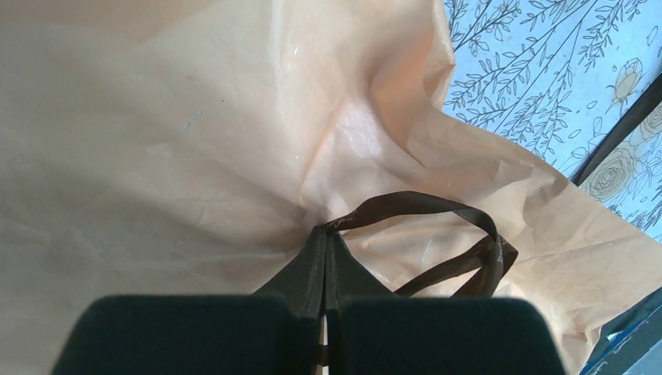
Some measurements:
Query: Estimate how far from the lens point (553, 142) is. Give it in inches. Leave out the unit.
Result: 6.8
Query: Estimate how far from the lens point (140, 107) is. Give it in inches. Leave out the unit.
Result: 4.3
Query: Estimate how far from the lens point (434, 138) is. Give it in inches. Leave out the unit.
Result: 5.6
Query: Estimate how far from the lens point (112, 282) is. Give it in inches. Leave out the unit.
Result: 5.1
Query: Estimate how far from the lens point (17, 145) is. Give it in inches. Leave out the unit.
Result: 4.0
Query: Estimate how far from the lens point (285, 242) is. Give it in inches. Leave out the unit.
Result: 5.7
